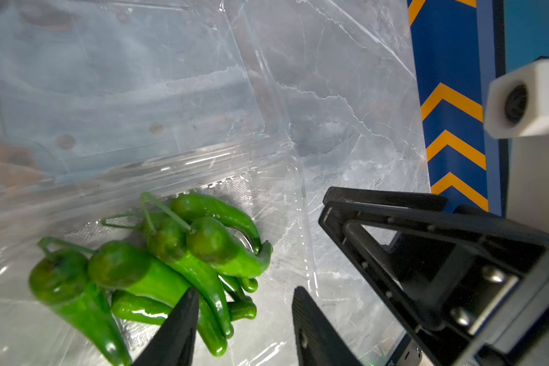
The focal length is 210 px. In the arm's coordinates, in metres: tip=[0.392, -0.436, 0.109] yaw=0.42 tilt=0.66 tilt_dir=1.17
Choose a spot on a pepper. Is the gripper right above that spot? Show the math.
Pepper: pixel (193, 206)
Where the gripper would land: (218, 267)
Error right in the picture ≈ -0.009 m
Error up in the picture ≈ 0.032 m
Picture right, in the arm's axes = (cos(yaw), sin(yaw)) = (cos(0.42), sin(0.42)) = (0.913, 0.408)
Picture up, in the arm's axes = (-sin(yaw), cos(yaw)) = (-0.408, 0.913)
Move = error right * picture right + error up * picture up = -0.009 * (0.913, 0.408) + 0.032 * (-0.408, 0.913) = (-0.021, 0.026) m
Goal = tip + move = (0.392, -0.436) + (-0.021, 0.026) = (0.371, -0.410) m
Length of the move = sqrt((-0.021)^2 + 0.026^2) = 0.033 m
Lined up (within 0.02 m)? 0.033 >= 0.02, so no
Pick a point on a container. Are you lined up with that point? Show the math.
Container: pixel (117, 99)
Where the gripper would land: (218, 267)
Error right in the picture ≈ -0.052 m
Error up in the picture ≈ 0.101 m
Picture right, in the arm's axes = (cos(yaw), sin(yaw)) = (cos(0.42), sin(0.42)) = (0.913, 0.408)
Picture up, in the arm's axes = (-sin(yaw), cos(yaw)) = (-0.408, 0.913)
Move = error right * picture right + error up * picture up = -0.052 * (0.913, 0.408) + 0.101 * (-0.408, 0.913) = (-0.089, 0.071) m
Goal = tip + move = (0.392, -0.436) + (-0.089, 0.071) = (0.303, -0.365) m
Length of the move = sqrt((-0.089)^2 + 0.071^2) = 0.114 m
Lined up (within 0.02 m)? 0.114 >= 0.02, so no
